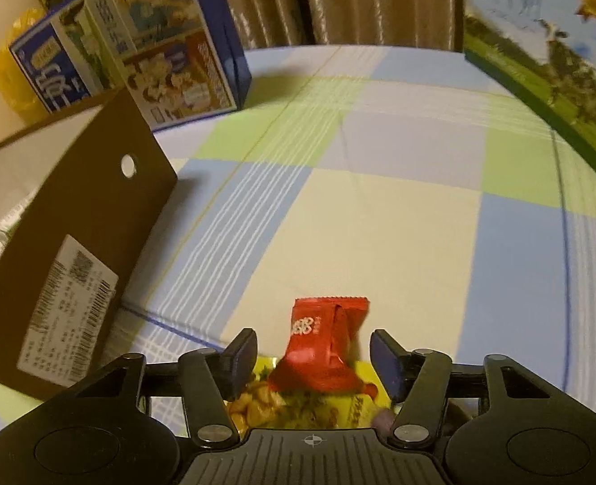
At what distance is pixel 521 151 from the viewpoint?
0.26m

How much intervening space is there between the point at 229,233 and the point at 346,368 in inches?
5.93

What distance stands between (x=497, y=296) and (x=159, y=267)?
25.5 cm

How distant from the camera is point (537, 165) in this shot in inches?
9.50

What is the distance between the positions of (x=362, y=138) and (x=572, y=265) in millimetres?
215

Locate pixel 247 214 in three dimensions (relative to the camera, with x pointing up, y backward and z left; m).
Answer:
(0.023, -0.276, 0.041)

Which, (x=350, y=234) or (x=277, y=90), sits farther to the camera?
(x=277, y=90)

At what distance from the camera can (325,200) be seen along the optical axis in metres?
0.27

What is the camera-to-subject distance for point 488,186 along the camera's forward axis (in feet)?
0.79

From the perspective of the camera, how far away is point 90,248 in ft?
0.71

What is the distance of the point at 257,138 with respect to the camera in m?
0.34

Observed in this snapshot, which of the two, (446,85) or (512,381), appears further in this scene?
(446,85)

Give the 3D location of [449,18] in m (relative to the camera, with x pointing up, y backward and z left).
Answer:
(0.824, -0.935, -0.537)

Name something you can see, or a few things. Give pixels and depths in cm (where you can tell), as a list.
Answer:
- brown box (67, 250): 19.5 cm
- dark scrunchie (380, 416)
- yellow snack bag (300, 407): 16.7 cm
- blue milk carton case (134, 44): 29.6 cm
- red snack packet (324, 347): 17.0 cm

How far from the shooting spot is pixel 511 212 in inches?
8.67

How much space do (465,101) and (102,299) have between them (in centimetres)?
40.0

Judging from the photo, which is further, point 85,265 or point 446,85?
point 446,85

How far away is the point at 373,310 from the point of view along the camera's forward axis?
0.20m
